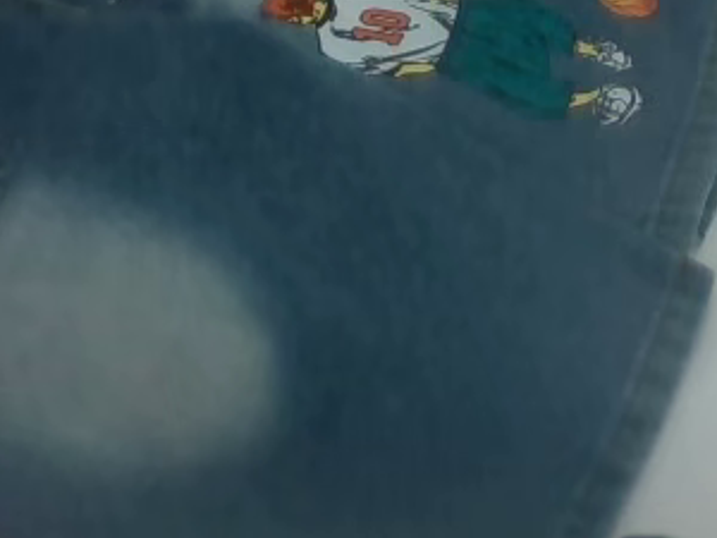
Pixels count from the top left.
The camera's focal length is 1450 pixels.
Report the point-to-point distance between point column 75, row 156 and the leg at column 424, row 381. In meters, please. 0.16 m
In this photo, does the leg at column 424, row 381 lie less than 1.2 m from the point the shot was taken from? (yes/no) yes
Can you tell how far point column 168, row 359 is from the camera, in meters? 0.50 m
Quick one: depth of point column 660, row 383, in meters? 0.50 m
Give the depth of point column 691, row 106 relative to the camera. In meters, please. 0.59 m
Could you tell me how far apart point column 691, row 106 and point column 41, row 407 really are, in meters? 0.28 m
